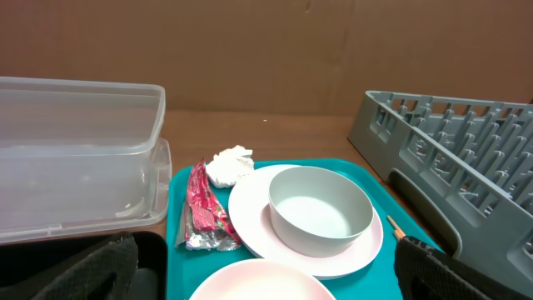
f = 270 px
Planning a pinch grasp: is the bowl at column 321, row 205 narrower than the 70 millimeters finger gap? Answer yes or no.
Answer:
No
